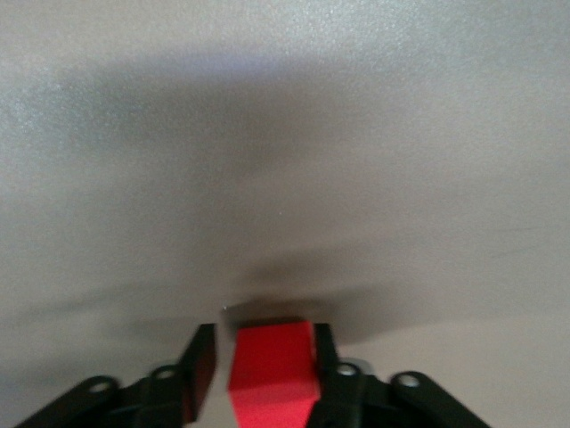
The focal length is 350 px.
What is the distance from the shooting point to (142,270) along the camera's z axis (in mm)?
154

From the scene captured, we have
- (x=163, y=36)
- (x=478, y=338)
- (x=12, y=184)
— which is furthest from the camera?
(x=478, y=338)

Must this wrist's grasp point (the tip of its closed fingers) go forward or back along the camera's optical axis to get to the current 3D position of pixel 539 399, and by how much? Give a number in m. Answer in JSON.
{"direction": "forward", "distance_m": 0.021}

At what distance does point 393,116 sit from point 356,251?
0.058 m

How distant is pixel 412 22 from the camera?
115 millimetres

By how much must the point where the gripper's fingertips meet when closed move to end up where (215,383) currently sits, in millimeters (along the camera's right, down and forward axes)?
(-27, 29, 17)

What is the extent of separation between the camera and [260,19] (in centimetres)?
11.5

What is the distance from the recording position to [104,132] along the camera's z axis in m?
0.130

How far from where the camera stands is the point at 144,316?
16.4cm

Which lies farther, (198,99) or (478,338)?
(478,338)

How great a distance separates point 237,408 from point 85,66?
0.459 feet

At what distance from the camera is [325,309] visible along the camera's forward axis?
162mm

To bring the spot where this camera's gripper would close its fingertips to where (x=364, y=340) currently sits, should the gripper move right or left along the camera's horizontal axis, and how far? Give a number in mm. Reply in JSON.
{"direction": "right", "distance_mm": 49}

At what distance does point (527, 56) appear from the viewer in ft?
0.392

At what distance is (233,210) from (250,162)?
2.2 centimetres

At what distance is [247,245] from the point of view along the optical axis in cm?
14.9

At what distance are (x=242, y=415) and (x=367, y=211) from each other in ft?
0.314

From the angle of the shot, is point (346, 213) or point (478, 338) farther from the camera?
point (478, 338)

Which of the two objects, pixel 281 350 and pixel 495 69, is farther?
pixel 281 350

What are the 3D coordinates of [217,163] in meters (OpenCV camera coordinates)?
(-0.027, -0.020, 0.135)

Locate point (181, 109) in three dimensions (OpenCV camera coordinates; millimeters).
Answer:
(-39, -39, 127)

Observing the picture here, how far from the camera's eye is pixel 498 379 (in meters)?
0.180

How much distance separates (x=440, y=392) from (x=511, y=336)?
0.307ft

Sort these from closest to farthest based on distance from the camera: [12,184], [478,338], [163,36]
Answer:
1. [163,36]
2. [12,184]
3. [478,338]

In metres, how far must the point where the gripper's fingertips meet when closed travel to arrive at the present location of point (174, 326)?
0.044

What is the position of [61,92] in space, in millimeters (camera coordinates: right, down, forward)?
(-82, -45, 124)

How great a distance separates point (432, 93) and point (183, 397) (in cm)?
13.1
